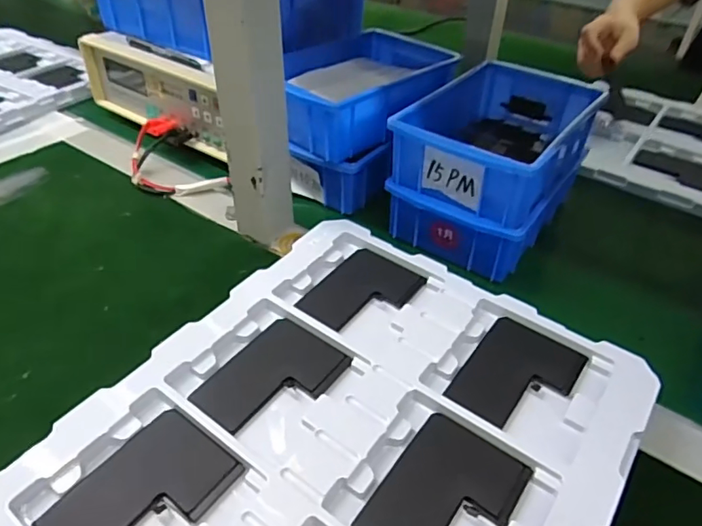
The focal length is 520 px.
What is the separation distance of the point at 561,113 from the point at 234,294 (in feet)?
1.27

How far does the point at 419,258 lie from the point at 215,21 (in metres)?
0.24

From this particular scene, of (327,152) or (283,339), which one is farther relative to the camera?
(327,152)

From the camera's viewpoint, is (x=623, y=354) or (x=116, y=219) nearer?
(x=623, y=354)

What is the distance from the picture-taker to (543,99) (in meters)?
0.55

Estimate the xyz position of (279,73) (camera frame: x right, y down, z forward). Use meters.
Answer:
(-0.057, -0.151, 0.418)

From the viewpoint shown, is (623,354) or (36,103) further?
(36,103)

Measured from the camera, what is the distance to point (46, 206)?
1.789 feet

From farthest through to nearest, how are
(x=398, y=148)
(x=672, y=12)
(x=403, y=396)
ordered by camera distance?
(x=672, y=12) → (x=398, y=148) → (x=403, y=396)

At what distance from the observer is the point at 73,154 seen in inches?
24.95

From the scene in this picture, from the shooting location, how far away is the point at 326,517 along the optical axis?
27.5cm

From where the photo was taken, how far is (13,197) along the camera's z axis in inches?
21.88

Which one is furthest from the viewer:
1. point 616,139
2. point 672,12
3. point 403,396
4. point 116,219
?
point 672,12

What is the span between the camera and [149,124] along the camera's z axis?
619 mm

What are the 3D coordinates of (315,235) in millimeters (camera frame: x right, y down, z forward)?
(-31, -23, 448)

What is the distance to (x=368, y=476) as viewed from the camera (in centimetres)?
29.5

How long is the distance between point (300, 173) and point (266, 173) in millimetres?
103

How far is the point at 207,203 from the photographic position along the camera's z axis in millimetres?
554

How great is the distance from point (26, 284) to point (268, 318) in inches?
8.95

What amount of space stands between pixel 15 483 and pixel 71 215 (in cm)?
32.1

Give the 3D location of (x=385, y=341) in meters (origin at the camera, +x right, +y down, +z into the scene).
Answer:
(0.024, 0.055, 0.366)

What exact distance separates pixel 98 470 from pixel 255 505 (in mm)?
96

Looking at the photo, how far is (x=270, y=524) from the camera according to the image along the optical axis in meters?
0.27
